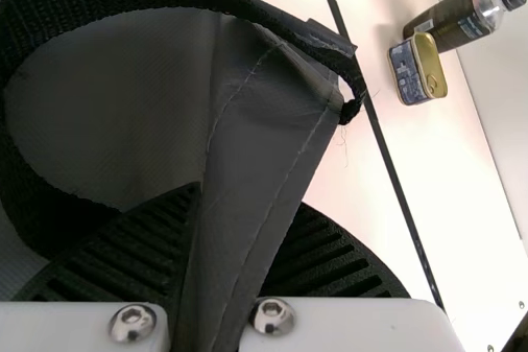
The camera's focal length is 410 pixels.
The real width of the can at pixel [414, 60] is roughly 3 in.
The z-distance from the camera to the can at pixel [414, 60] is 24 in.
